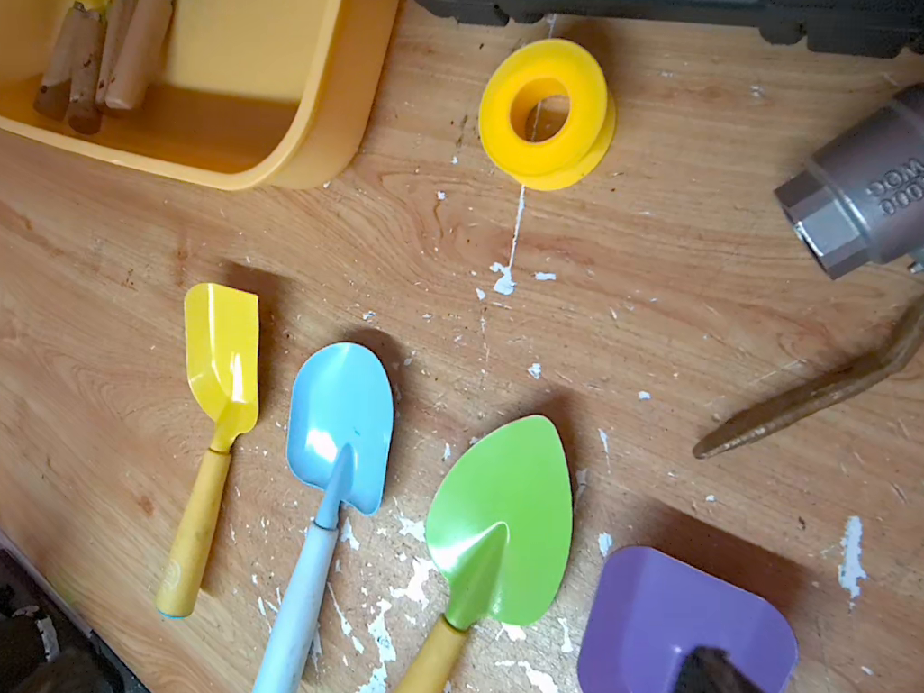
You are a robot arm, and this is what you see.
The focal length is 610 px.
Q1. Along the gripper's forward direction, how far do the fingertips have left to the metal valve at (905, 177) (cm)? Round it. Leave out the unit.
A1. 13

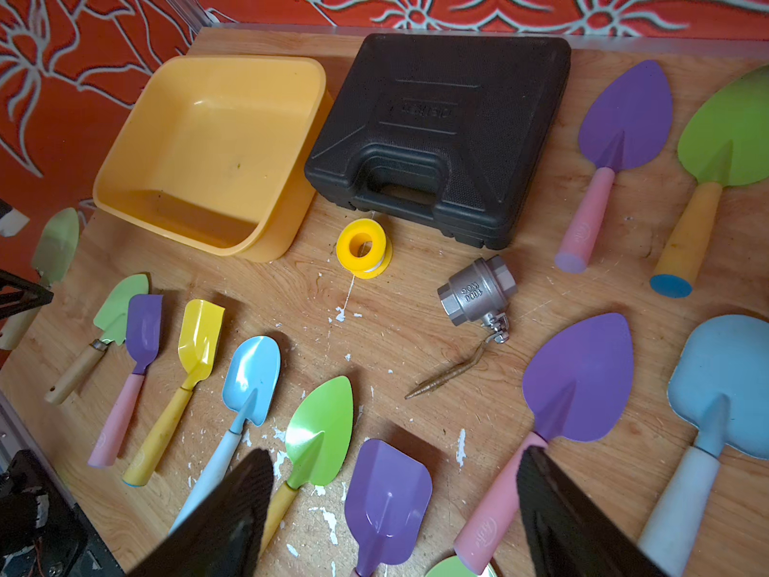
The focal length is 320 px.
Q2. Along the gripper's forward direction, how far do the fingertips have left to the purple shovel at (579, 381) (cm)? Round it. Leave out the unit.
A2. 15

